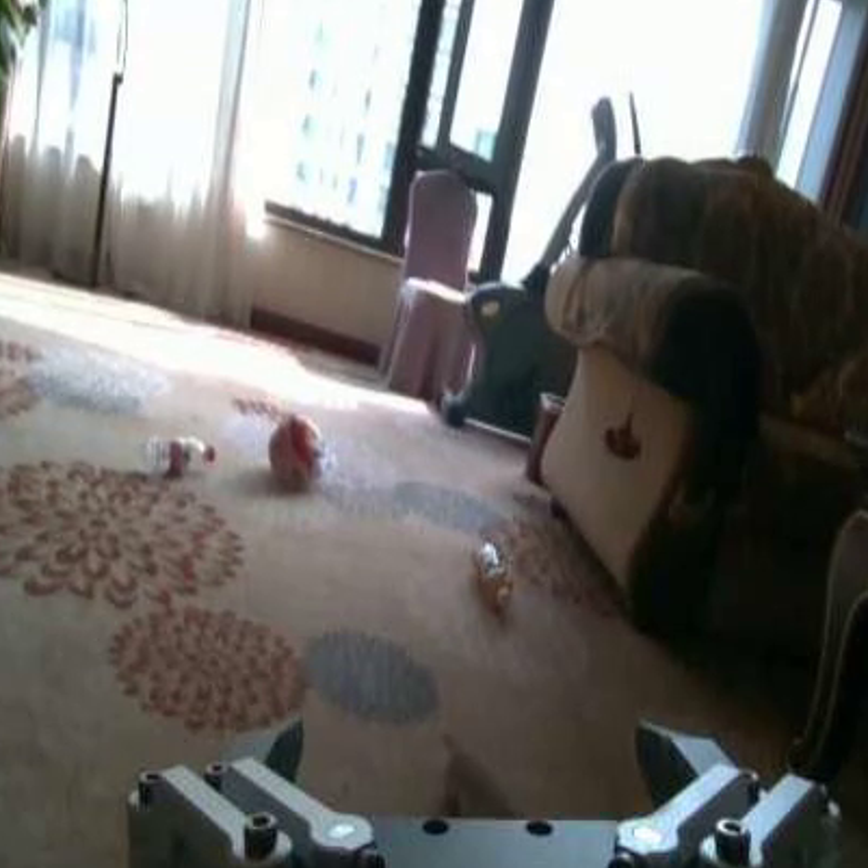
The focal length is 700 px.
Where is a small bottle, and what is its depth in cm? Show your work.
Pixel: (178, 455)
Opposite edges: (146, 457), (215, 457)
Apparent size = 215 − 146 = 69 px
Actual size ≈ 17.6 cm
Distance from the camera = focal length × actual size ÷ apparent size = 700 × 17.6 ÷ 69 = 178.6 cm
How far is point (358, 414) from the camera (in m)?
2.90
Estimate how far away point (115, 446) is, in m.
1.78
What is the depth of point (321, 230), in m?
3.93
